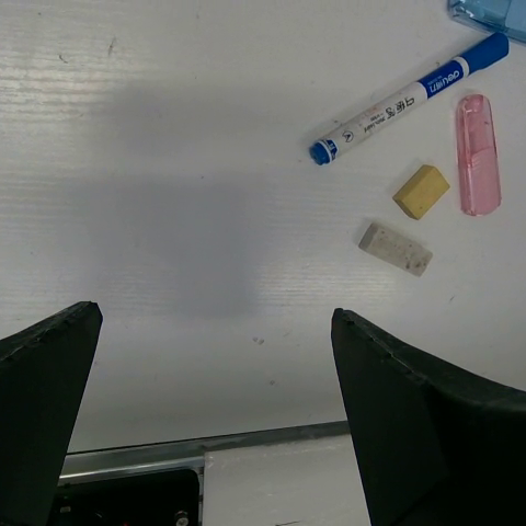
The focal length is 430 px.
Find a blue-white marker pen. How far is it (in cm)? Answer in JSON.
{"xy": [494, 48], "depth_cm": 27.1}
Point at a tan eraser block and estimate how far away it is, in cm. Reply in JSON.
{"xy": [425, 186], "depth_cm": 29.4}
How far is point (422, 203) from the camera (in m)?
0.297
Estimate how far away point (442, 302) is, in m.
0.346
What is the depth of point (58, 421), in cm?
11.8
